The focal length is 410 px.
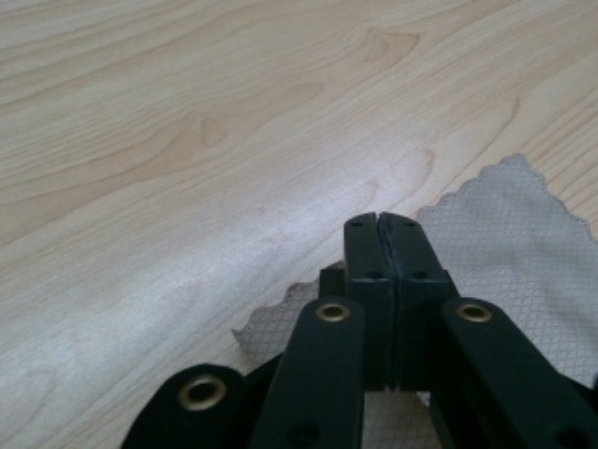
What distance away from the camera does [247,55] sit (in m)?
0.201

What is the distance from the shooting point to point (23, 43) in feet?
0.638

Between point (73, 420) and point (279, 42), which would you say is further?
point (279, 42)

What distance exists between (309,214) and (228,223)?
0.032m

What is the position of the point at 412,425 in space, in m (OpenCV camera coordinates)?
(0.034, 0.061, 0.119)

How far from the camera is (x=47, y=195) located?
0.535 feet

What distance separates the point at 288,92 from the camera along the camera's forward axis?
193 mm

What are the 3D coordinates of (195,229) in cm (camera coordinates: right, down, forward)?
(-3.9, 0.2, 16.1)

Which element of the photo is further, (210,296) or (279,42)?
(279,42)

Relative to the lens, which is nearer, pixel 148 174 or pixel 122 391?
pixel 122 391

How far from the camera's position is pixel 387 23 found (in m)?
0.219

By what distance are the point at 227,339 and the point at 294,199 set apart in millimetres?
61

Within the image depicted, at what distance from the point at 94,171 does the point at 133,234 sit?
0.109ft

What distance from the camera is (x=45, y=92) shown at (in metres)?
0.184

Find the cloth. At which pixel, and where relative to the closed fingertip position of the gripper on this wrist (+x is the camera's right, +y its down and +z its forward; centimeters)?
(541, 272), offset (7.9, 1.2, 4.6)

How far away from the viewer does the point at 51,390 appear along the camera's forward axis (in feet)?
0.441

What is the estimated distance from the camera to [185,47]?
0.201 meters

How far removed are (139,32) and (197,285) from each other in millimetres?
132
